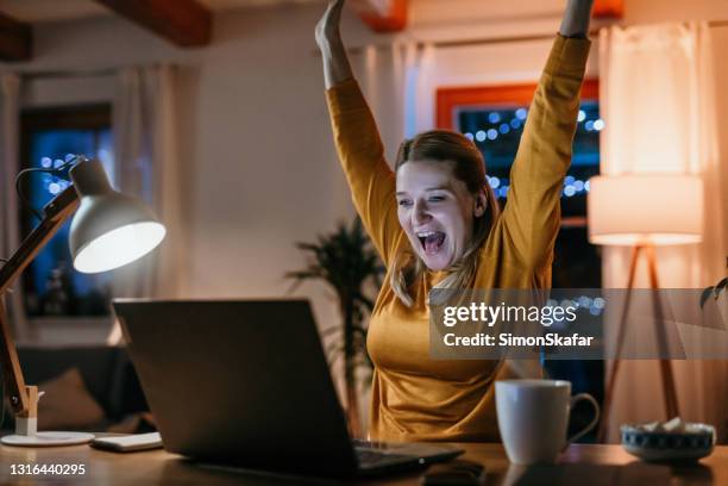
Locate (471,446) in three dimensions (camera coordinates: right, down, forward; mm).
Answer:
(160, 301, 1304)

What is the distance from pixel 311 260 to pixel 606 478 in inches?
166

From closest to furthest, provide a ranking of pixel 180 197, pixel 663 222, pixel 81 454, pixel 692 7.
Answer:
pixel 81 454 → pixel 663 222 → pixel 692 7 → pixel 180 197

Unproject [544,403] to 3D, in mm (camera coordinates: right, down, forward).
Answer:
(219, 194, 1067)

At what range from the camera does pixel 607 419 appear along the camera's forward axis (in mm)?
4566

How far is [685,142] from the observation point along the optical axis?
4.59 metres

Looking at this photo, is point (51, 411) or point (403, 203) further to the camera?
point (51, 411)

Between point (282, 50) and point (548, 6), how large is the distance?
1643 millimetres

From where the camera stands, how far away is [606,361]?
471 cm

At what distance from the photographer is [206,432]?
1.13 meters

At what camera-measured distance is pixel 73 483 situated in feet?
3.43

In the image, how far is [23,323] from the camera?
5.70 metres

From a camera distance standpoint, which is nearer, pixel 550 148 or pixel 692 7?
pixel 550 148

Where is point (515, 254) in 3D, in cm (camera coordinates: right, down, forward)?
(26, 2, 149)

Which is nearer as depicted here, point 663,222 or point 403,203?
point 403,203

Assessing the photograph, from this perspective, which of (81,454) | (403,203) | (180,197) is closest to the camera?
(81,454)

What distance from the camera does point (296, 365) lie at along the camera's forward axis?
980 millimetres

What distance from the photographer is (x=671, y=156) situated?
15.1 feet

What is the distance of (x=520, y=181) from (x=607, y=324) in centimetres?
346

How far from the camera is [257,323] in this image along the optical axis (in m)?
0.99

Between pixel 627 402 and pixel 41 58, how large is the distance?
4.35m

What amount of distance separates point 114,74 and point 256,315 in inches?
203

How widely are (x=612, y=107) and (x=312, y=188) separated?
5.94ft
